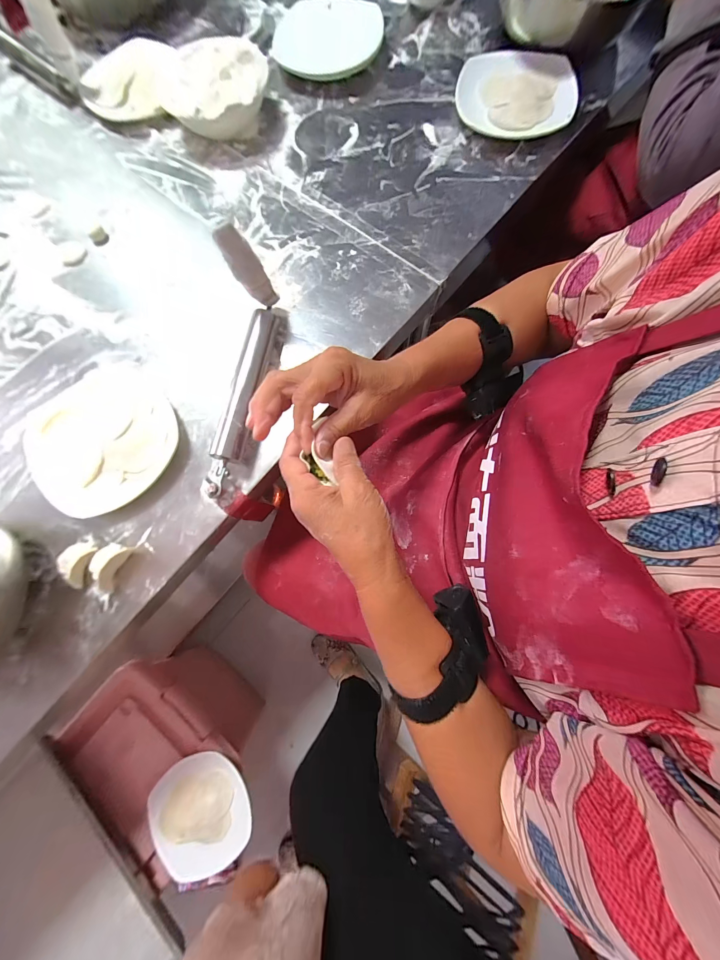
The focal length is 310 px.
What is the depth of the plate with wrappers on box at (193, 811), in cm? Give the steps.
Edges: (199, 752), (199, 884)
Physical size ≈ 23.6 cm
Size in the image = 884 − 752 = 132 px
Depth = focal length × physical size ÷ size in the image = 310 × 23.6 ÷ 132 = 55.4 cm
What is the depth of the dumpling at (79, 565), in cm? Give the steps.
Edges: (91, 541), (73, 589)
Physical size ≈ 6.0 cm
Size in the image = √((91 − 73)² + (589 − 541)²) = 51 px
Depth = focal length × physical size ÷ size in the image = 310 × 6.0 ÷ 51 = 36.5 cm
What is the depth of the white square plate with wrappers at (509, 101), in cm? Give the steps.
Edges: (454, 95), (579, 95)
Physical size ≈ 19.0 cm
Size in the image = 579 − 454 = 125 px
Depth = focal length × physical size ÷ size in the image = 310 × 19.0 ÷ 125 = 47.1 cm
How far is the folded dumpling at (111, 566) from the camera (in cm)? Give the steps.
Edges: (127, 546), (101, 594)
Physical size ≈ 6.3 cm
Size in the image = √((127 − 101)² + (594 − 546)²) = 55 px
Depth = focal length × physical size ÷ size in the image = 310 × 6.3 ÷ 55 = 35.5 cm
